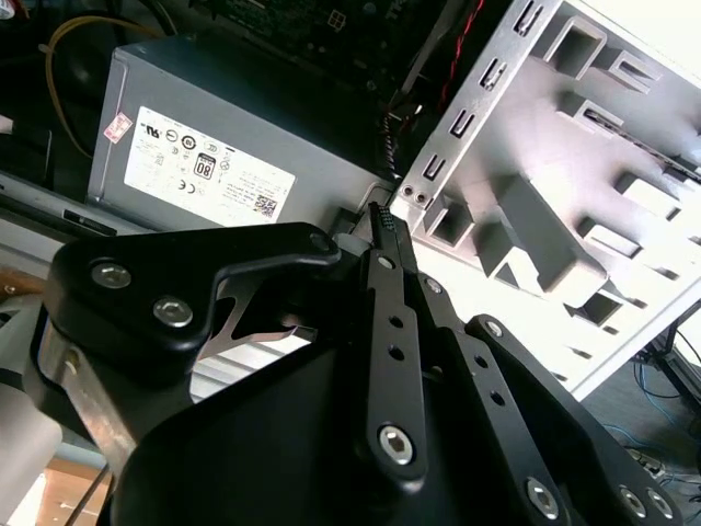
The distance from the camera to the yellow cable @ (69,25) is 27.4 centimetres.
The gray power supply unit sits 20.2 centimetres from the camera.
